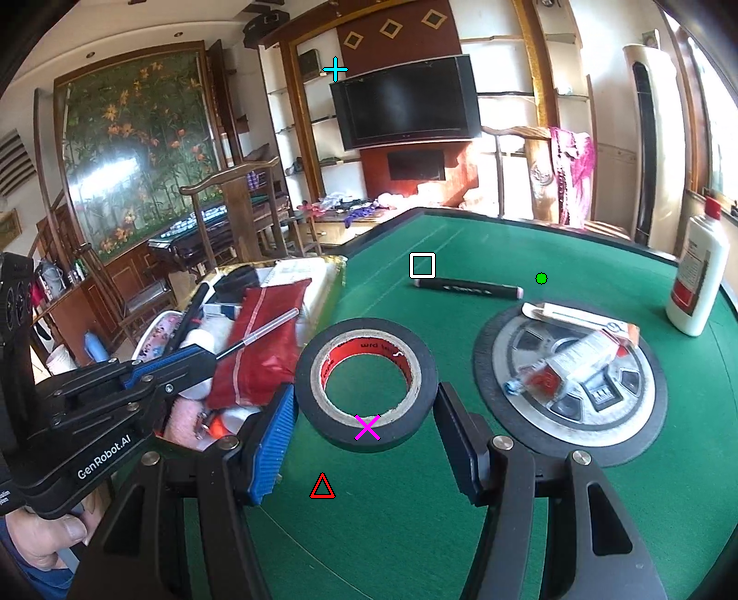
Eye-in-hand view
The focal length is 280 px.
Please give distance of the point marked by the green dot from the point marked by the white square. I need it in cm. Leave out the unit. 19.2
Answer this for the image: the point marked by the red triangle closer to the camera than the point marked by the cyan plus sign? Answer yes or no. yes
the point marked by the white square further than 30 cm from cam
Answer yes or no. yes
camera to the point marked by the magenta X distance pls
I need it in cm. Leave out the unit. 10.3
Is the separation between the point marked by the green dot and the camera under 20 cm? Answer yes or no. no
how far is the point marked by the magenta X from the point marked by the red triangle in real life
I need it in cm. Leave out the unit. 12.0
